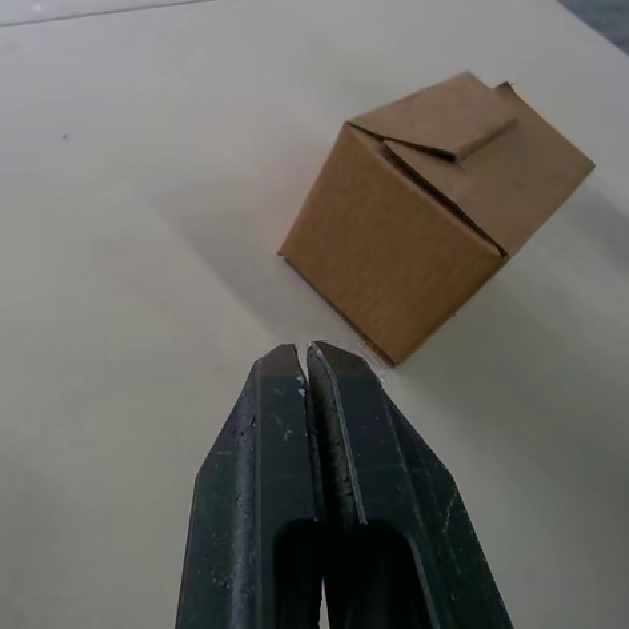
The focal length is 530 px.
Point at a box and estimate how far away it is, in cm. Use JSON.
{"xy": [437, 183], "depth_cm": 15.6}
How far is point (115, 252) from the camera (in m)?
0.175
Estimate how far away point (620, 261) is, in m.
0.279
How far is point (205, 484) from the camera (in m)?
0.063
